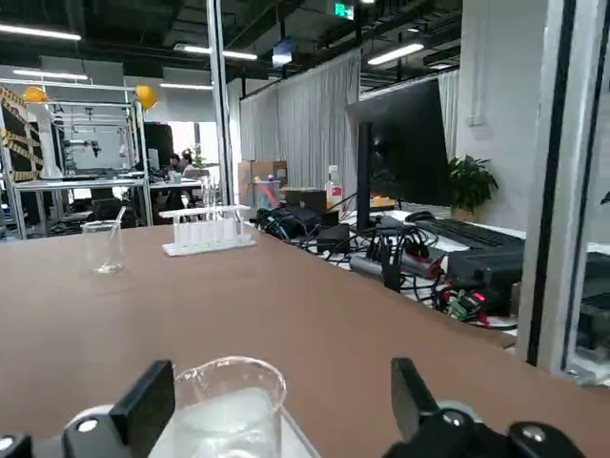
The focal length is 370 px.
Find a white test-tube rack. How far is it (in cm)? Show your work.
Location: (219, 233)
Endpoints: (204, 207), (209, 251)
Apparent size = sqrt((209 - 204)**2 + (251 - 207)**2) = 44 px
Real size ~ 11.1 cm
Depth = focal length * real size / apparent size = 370 * 11.1 / 44 = 93.3 cm
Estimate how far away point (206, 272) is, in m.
0.74
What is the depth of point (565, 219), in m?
0.33
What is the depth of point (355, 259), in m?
0.75
